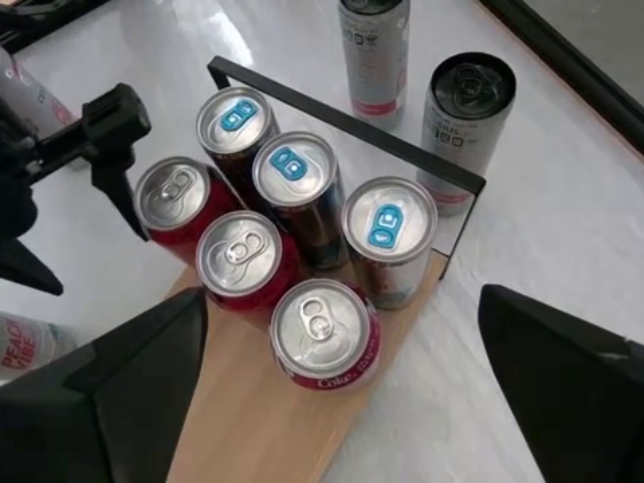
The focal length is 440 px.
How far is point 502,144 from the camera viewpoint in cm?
44.5

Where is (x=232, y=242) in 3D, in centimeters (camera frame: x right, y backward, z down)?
(-5.4, -26.3, 0.0)

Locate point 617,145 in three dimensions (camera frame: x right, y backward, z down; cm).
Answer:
(28.2, -42.7, -9.2)

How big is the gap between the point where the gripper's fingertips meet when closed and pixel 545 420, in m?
0.047

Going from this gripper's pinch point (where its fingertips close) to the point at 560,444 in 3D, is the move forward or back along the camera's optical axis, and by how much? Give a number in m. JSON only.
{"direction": "back", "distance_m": 0.026}

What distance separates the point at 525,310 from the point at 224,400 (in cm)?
30.5

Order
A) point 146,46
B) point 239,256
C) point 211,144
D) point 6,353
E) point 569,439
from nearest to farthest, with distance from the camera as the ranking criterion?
point 569,439 < point 239,256 < point 211,144 < point 6,353 < point 146,46

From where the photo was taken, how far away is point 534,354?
9.0 centimetres

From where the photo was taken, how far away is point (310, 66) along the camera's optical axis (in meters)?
0.517

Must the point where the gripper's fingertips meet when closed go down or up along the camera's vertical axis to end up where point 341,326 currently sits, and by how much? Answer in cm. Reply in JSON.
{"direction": "down", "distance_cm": 2.8}

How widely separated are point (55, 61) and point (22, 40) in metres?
0.070

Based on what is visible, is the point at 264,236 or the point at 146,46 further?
the point at 146,46

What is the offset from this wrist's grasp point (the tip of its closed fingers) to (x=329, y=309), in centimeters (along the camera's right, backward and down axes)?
(-0.2, -13.2, 1.9)

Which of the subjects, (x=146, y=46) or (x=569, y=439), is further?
(x=146, y=46)

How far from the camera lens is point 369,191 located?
0.253 m

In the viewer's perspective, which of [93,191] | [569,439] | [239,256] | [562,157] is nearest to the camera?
[569,439]

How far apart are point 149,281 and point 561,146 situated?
43.5cm

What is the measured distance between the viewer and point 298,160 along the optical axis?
26.4cm

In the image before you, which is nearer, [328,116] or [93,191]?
[328,116]

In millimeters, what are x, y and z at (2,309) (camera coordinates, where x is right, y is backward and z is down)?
(-352, -461, 75)

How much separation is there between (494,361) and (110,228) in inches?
18.35

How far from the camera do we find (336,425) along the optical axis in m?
0.333

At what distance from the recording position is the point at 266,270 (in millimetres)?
253

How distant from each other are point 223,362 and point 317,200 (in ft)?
0.598

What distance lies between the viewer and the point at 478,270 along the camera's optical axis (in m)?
0.404

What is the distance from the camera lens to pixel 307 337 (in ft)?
0.779

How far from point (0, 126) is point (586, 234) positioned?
450 mm
